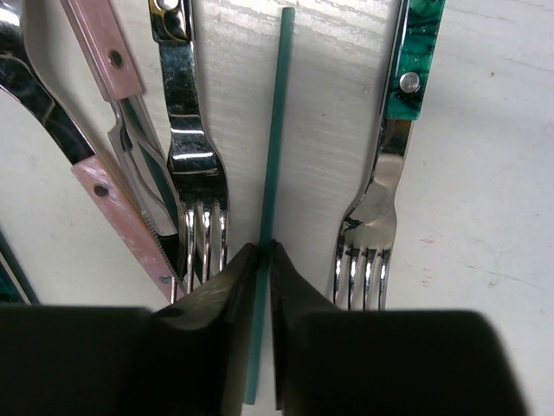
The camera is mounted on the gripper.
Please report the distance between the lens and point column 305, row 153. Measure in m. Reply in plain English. From where the picture was taken, point column 305, row 153 is about 0.130m away.
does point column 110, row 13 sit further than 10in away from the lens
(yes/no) No
